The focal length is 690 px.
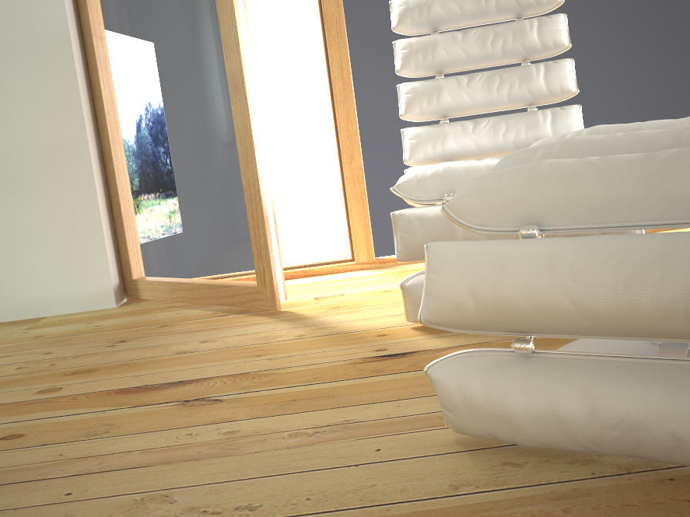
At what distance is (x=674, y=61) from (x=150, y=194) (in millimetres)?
2080

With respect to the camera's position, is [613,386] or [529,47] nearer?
[613,386]

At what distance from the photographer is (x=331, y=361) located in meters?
1.54

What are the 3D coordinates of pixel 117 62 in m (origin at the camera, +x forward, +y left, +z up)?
(2.50, 0.84, 0.72)

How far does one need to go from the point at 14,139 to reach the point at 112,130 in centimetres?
35

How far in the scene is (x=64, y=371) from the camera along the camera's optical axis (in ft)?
5.79

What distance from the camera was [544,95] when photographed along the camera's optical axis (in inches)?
85.6

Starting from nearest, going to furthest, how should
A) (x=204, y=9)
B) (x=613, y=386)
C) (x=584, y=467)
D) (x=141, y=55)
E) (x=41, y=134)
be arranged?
(x=613, y=386), (x=584, y=467), (x=204, y=9), (x=141, y=55), (x=41, y=134)

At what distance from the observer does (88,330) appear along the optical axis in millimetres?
2253

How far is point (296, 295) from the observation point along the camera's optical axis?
7.84 ft

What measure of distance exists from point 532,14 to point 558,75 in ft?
0.90

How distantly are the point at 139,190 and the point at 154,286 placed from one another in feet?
1.20

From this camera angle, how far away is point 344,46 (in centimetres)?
265

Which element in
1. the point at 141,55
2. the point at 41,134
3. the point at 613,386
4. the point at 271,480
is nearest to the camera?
the point at 613,386

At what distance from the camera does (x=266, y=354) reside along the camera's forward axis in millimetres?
1666

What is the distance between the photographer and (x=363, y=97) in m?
2.70

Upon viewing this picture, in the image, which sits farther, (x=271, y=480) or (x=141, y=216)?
(x=141, y=216)

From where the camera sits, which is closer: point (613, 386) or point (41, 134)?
point (613, 386)

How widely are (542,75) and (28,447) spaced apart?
176 cm

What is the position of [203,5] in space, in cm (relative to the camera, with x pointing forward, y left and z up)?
(209, 43, 78)

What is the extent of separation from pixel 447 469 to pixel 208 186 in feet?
4.99

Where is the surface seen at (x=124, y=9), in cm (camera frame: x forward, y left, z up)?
(240, 78, 88)

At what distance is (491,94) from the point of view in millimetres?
2188
